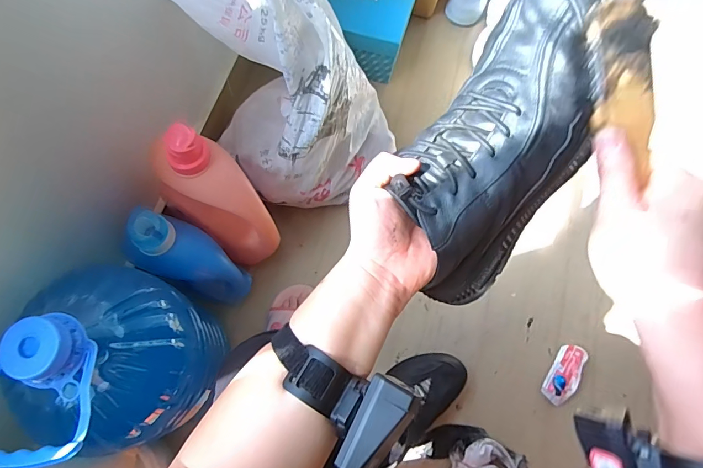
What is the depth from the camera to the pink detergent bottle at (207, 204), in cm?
66.7
